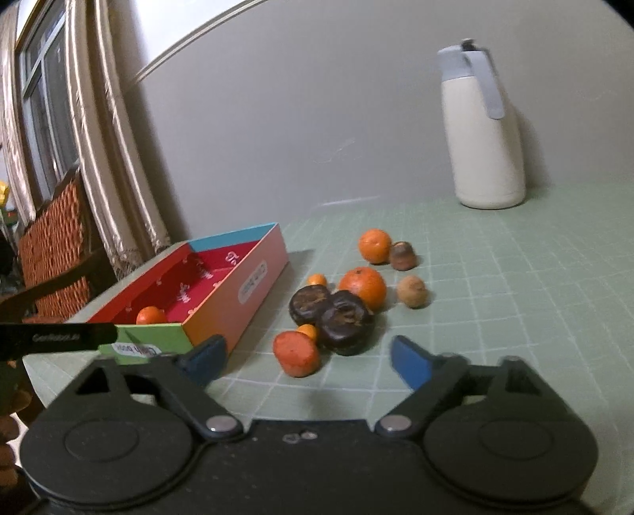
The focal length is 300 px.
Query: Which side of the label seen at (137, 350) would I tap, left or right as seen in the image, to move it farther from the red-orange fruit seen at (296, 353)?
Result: right
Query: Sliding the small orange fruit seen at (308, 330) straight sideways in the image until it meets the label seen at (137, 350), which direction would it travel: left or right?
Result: left
